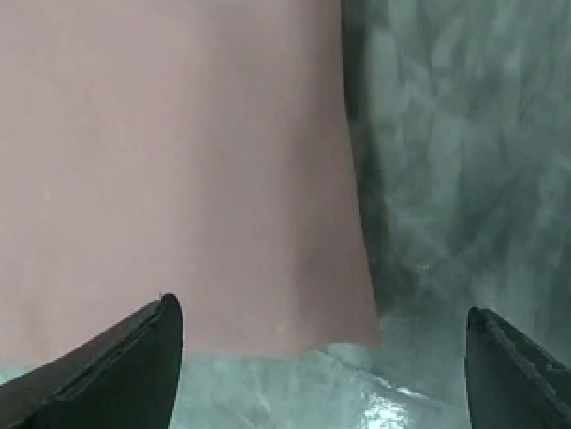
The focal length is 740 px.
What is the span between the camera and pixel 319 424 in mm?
221

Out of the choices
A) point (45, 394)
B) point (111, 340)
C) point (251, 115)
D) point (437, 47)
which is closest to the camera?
point (45, 394)

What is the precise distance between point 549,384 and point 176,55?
178mm

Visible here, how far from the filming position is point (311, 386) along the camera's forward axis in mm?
223

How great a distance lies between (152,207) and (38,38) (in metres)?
0.075

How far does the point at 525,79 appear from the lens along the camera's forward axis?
202 mm

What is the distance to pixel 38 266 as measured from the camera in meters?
0.261

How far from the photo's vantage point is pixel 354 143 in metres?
0.220

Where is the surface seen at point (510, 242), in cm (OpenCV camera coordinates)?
(6.3, 0.8, 20.2)

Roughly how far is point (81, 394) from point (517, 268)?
0.453ft

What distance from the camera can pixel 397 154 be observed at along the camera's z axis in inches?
8.46

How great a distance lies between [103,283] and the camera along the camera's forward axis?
0.251 m

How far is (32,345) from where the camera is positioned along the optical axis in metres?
0.261

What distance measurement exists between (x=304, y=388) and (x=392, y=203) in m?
0.063

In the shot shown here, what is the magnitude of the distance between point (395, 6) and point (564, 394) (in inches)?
5.88

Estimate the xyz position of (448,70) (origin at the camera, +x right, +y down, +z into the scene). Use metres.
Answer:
(0.047, -0.042, 0.210)

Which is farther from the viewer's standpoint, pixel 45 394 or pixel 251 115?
pixel 251 115

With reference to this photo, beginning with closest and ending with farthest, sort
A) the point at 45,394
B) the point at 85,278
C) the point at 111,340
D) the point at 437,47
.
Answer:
the point at 45,394 < the point at 111,340 < the point at 437,47 < the point at 85,278

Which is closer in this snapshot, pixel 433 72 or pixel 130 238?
pixel 433 72

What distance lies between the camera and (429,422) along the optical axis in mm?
209

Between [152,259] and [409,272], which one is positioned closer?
[409,272]

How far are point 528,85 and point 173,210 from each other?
117mm

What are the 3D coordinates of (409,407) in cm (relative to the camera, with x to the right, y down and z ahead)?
(3.6, 5.7, 21.1)
